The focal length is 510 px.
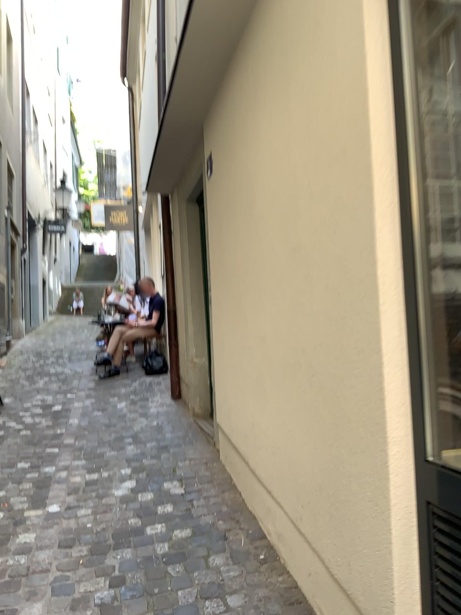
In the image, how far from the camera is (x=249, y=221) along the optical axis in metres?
2.63

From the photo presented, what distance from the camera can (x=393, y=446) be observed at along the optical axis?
53.7 inches

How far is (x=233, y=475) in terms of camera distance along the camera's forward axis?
3158mm

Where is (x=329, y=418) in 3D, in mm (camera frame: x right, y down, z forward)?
(329, 379, 1738)

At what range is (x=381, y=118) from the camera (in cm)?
142

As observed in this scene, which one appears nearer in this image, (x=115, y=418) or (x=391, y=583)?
(x=391, y=583)

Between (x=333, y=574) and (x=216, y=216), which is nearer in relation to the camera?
(x=333, y=574)

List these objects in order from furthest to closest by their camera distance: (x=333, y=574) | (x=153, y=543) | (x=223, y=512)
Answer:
(x=223, y=512)
(x=153, y=543)
(x=333, y=574)

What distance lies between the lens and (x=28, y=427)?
4.50 meters

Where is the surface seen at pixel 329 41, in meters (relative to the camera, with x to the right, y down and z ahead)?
(0.31, -0.84, 1.64)

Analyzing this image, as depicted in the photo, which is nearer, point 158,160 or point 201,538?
point 201,538

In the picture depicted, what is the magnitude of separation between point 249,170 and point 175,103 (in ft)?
4.07

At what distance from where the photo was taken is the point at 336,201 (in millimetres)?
1625

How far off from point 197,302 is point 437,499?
12.0 ft

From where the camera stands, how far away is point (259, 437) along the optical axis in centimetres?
261

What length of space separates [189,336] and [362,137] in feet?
12.0

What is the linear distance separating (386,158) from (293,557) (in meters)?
1.63

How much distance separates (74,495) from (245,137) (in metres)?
2.30

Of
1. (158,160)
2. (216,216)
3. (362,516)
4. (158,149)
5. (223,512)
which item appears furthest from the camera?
(158,160)

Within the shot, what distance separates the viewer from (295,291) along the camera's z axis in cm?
202

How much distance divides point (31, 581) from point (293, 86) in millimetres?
2348

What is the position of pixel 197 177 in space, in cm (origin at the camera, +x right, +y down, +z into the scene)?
(-30, -110, 443)

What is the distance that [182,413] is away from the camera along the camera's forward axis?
16.1ft
